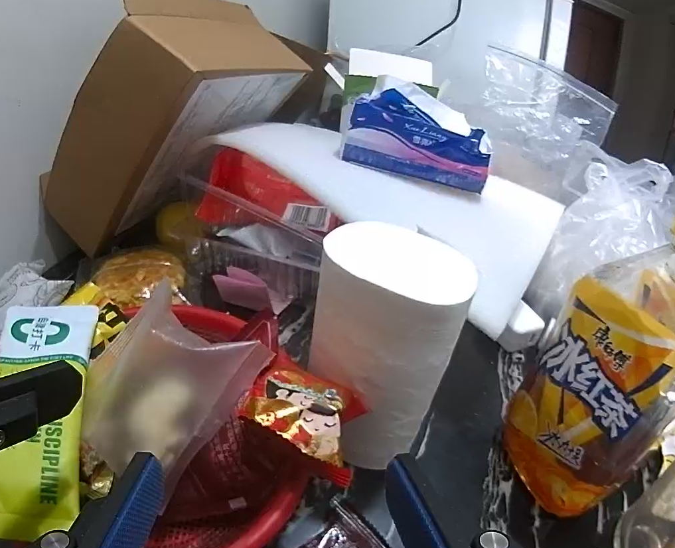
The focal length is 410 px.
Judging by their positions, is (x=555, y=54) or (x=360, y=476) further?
(x=555, y=54)

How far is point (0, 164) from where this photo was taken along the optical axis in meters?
0.29

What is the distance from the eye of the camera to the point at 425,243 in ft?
0.68

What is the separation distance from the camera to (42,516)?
102 millimetres

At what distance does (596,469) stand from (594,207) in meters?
0.24

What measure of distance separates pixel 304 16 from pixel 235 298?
796mm

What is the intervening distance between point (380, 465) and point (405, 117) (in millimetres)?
296

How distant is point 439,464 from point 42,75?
50.2cm

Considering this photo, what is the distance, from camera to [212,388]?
0.513 ft

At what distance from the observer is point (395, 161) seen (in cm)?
38.5

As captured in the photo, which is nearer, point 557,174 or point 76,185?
point 76,185

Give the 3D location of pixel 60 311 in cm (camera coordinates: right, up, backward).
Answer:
(-13.7, -1.4, -16.9)

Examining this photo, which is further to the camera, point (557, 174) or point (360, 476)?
point (557, 174)

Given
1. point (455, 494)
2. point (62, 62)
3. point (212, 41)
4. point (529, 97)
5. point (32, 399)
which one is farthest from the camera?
point (529, 97)

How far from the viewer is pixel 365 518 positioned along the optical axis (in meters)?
0.20

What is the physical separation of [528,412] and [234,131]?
32.7 cm

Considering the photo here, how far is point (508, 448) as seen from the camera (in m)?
0.25

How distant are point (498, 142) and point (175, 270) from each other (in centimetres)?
40.1

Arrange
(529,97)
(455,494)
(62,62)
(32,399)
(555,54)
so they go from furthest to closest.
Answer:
(555,54), (529,97), (62,62), (455,494), (32,399)

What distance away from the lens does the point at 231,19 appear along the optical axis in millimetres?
369

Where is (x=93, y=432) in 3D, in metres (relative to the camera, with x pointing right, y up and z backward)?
(-0.110, -0.069, -0.151)

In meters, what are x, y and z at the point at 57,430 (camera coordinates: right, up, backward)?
(-0.115, -0.061, -0.131)

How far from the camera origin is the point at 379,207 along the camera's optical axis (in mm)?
315
